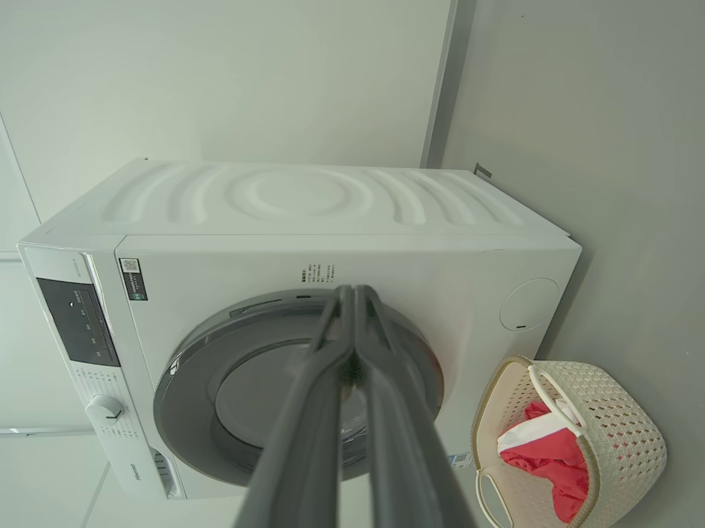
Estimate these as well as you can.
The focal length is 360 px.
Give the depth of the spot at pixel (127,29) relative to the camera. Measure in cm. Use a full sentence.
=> The spot at pixel (127,29) is at a depth of 62.5 centimeters.
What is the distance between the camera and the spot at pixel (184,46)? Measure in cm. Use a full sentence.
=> The camera is separated from the spot at pixel (184,46) by 65.3 centimeters.
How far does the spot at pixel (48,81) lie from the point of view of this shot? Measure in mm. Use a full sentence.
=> Looking through the camera, the spot at pixel (48,81) is about 634 millimeters away.
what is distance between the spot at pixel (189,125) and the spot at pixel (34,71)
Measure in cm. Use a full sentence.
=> The distance from the spot at pixel (189,125) to the spot at pixel (34,71) is 28.4 centimeters.
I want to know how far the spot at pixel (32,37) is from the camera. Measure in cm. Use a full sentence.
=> The camera sees the spot at pixel (32,37) at a depth of 60.1 centimeters.
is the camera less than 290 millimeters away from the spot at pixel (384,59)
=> no
